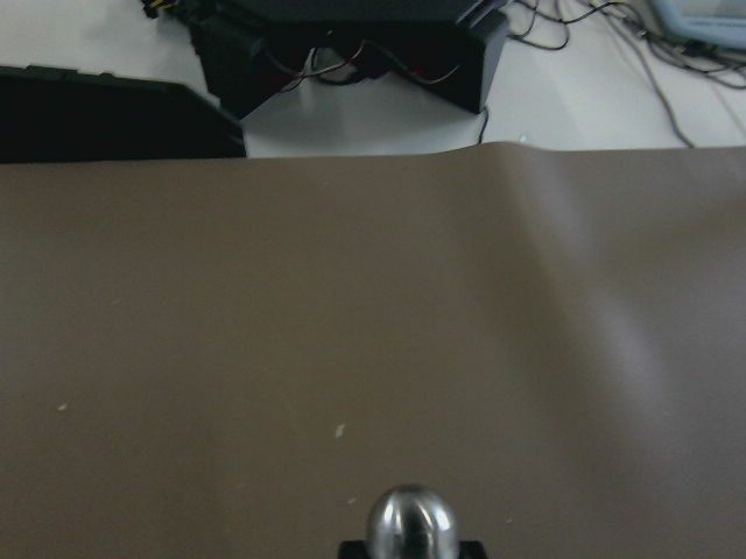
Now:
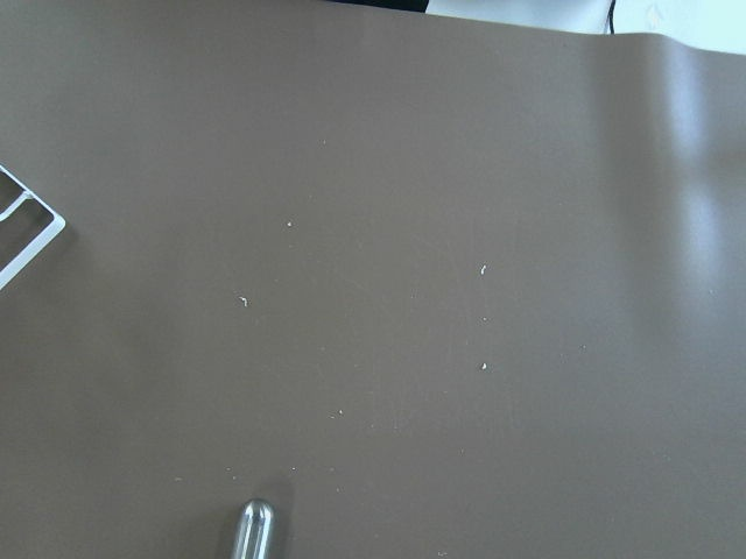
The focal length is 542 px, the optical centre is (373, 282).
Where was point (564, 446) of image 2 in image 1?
out of view
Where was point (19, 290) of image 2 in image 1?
out of view
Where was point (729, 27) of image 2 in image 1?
[607, 141]
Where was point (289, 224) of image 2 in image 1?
[62, 407]
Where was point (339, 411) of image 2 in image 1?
out of view
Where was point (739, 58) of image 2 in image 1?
[606, 152]
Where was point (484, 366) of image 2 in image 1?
out of view
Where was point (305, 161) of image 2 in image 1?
[91, 328]
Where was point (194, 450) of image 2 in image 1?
out of view
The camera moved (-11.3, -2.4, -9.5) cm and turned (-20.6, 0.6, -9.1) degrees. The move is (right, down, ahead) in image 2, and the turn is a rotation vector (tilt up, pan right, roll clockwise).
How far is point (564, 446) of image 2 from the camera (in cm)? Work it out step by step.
Same point in image 1: out of view, so can't triangulate
Depth ≈ 39.7 cm
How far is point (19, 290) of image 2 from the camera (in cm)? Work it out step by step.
Same point in image 1: out of view, so can't triangulate
Depth ≈ 35.3 cm
